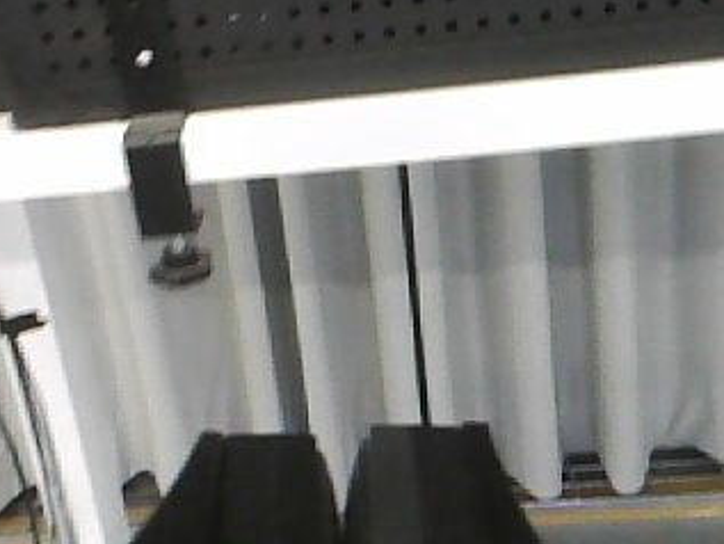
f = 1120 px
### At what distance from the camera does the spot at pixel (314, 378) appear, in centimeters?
Somewhere near 148.1 cm.

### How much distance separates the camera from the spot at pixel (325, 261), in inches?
Close to 55.9 in.

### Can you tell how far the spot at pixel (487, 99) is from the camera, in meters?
0.587 m or so.

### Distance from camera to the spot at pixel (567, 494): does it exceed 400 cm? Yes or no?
no

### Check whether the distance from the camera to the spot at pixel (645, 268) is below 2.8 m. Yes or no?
yes

